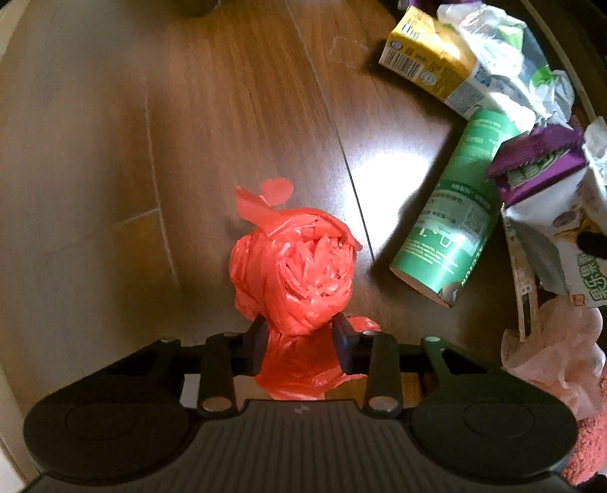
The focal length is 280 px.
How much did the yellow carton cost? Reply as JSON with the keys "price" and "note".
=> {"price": null, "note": "The photo can't show what the carton cost."}
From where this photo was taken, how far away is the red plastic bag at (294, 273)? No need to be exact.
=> 13 cm from the camera.
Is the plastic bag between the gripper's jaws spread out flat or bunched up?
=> Bunched up
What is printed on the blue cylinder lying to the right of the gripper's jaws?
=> The cylinder is green, with pale printing.
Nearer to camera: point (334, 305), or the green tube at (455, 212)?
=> Point (334, 305) is the nearer one.
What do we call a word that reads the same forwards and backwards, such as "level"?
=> A word that reads the same in both directions is called a palindrome.
